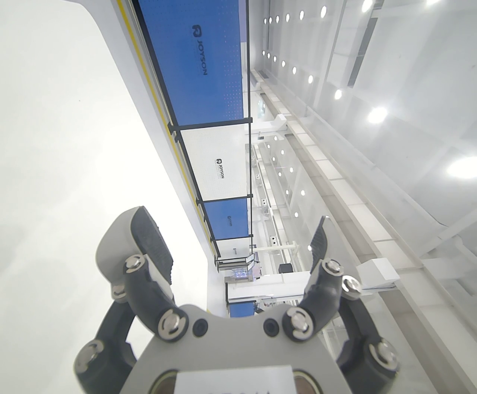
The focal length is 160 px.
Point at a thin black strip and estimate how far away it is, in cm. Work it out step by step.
Position in the image: (249, 119)
Edge pixels: (173, 129), (252, 119)
Apparent size = √((252 - 173)² + (129 - 119)²) = 80 px
Real size ≈ 86.1 cm
Depth = focal length · real size / apparent size = 160 · 86.1 / 80 = 172.2 cm
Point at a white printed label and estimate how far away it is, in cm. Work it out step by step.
Position in the image: (261, 379)
Edge pixels: (176, 379), (293, 379)
Apparent size = 293 - 176 = 117 px
Real size ≈ 3.3 cm
Depth = focal length · real size / apparent size = 160 · 3.3 / 117 = 4.5 cm
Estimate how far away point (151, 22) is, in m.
1.252
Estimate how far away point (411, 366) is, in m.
2.503
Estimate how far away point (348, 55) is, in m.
3.824
